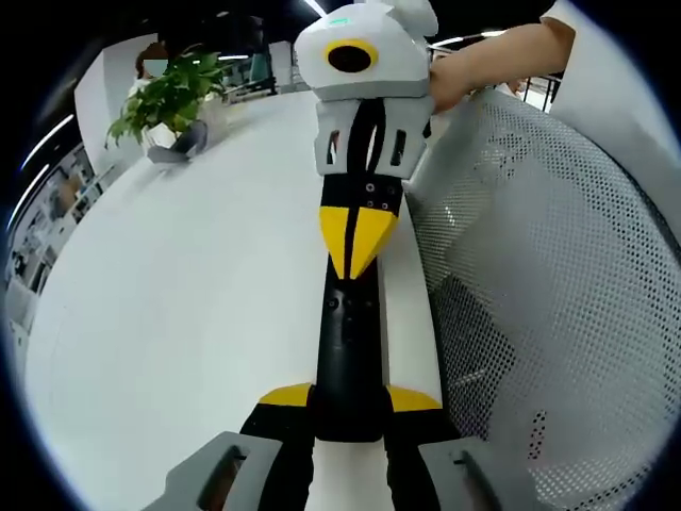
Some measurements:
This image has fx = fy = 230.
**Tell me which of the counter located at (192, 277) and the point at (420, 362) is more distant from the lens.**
the counter located at (192, 277)

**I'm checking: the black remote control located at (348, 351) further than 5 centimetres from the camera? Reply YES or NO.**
YES

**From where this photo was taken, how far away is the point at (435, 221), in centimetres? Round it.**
23 centimetres

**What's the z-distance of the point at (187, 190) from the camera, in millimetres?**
292 millimetres

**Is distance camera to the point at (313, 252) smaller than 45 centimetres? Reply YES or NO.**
YES

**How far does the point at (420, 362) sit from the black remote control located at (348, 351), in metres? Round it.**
0.05 metres

